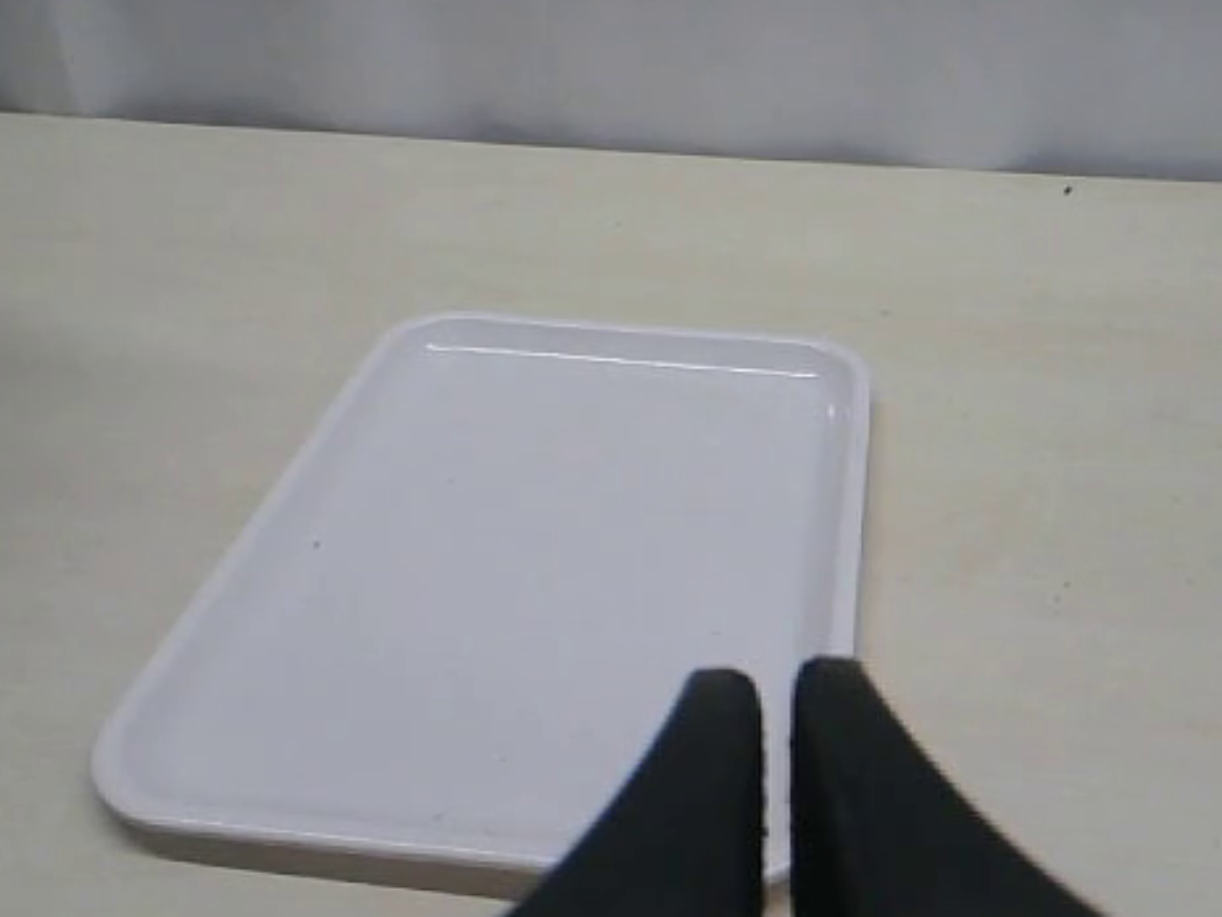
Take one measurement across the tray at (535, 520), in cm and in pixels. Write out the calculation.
Actual span ~ 20.1 cm
Opposite edges: (214, 569), (854, 621)
Span in pixels = sqrt((854 - 214)**2 + (621 - 569)**2) = 642 px
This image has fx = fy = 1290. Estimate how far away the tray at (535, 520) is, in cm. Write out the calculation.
Distance from the camera = focal length * actual span / span in pixels = 1290 * 20.1 / 642 = 40.4 cm
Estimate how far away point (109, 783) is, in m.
0.34
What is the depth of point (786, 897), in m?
0.33
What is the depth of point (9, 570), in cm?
42.0
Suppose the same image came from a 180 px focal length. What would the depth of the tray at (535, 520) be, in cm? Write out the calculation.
Distance from the camera = focal length * actual span / span in pixels = 180 * 20.1 / 642 = 5.6 cm
